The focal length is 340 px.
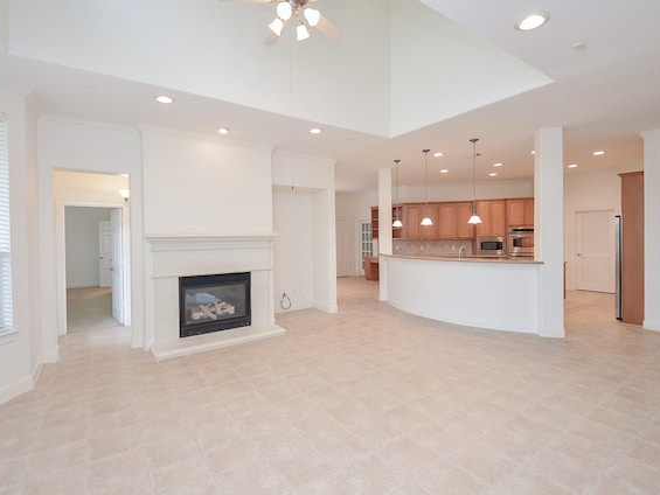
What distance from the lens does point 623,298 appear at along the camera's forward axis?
17.8 feet

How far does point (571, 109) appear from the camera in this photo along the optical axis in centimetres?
398

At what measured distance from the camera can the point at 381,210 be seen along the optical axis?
7483mm

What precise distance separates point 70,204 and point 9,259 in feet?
8.48

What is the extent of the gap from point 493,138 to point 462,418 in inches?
168

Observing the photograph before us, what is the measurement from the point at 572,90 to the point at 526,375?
9.69ft

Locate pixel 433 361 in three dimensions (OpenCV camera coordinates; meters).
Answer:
(1.15, 1.27, 3.74)

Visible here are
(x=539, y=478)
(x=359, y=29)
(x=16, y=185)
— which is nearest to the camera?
(x=539, y=478)

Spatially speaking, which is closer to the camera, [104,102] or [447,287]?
[104,102]

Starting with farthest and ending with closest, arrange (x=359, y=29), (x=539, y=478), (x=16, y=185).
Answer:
(x=359, y=29) > (x=16, y=185) > (x=539, y=478)

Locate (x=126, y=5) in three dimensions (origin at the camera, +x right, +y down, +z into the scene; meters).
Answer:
(-1.87, -2.23, 3.07)

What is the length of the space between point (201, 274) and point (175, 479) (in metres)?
2.98

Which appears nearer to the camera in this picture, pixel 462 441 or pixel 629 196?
pixel 462 441

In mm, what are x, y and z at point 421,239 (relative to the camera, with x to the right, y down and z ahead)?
(2621, -215, 9680)

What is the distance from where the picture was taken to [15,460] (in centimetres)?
213

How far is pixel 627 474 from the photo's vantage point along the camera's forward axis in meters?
1.97

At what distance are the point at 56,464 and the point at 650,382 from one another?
4859 millimetres

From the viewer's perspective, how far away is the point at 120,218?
18.0 ft

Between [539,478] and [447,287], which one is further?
[447,287]

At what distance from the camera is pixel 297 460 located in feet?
6.94

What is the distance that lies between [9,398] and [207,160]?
3.31m

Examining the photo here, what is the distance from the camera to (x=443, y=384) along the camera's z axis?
124 inches

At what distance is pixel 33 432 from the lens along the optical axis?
2.45 meters
